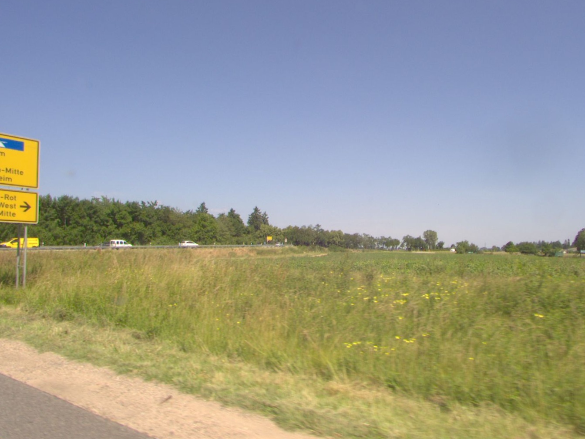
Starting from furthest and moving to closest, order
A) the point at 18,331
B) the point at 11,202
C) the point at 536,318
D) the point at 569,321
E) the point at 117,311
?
the point at 11,202 → the point at 117,311 → the point at 18,331 → the point at 536,318 → the point at 569,321

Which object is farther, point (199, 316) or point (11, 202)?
point (11, 202)

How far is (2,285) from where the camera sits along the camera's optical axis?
39.1ft

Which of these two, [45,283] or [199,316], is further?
[45,283]

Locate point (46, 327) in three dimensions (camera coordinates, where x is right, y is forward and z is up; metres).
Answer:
(-4.46, 8.25, -1.91)

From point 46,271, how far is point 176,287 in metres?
4.93

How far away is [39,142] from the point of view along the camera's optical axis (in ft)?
44.4

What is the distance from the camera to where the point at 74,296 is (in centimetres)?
967

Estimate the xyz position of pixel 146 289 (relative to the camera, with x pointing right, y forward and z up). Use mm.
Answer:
(-3267, 10037, -1539)

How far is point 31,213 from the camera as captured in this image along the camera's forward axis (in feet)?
43.7

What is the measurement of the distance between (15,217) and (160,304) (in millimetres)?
7192

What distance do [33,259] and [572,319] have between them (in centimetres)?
1709

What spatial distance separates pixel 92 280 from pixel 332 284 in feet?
20.8

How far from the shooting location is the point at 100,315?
874 centimetres

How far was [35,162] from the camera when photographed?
1342 cm

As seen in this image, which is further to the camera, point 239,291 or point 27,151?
point 27,151

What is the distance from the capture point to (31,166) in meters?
13.3

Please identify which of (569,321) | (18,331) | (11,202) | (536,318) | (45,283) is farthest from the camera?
(11,202)

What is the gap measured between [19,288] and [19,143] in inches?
159

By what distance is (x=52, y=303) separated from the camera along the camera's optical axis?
9.85 metres

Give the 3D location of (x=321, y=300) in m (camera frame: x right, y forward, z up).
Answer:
(0.63, 8.92, -1.63)

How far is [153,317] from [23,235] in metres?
84.1

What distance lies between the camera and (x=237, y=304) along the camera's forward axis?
8.19 m
